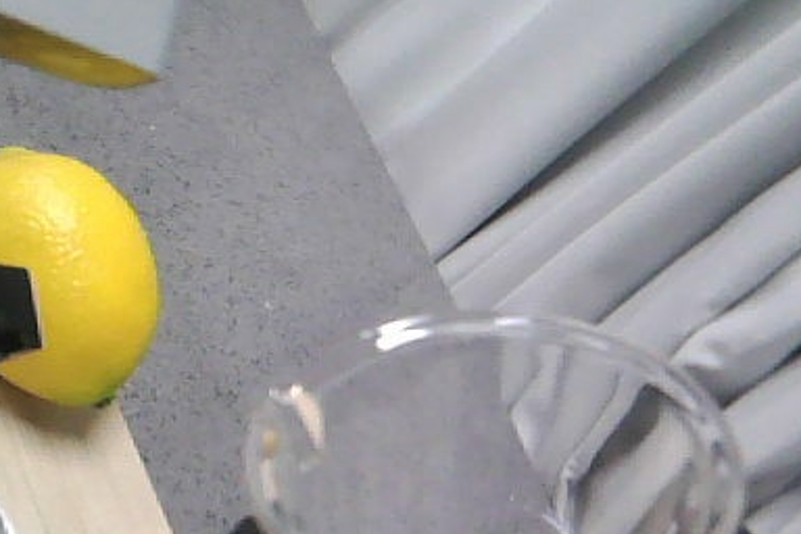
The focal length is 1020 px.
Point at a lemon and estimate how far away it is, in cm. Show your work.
Pixel: (42, 213)
Endpoints: (0, 149), (114, 393)
Size in the image = sqrt((114 - 0)^2 + (393 - 149)^2) = 269 px
Physical size: about 8.7 cm
Distance = focal length * physical size / size in the image = 1020 * 8.7 / 269 = 33.0 cm
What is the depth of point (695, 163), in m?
0.599
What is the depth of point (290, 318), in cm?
53.4
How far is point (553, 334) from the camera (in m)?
0.119
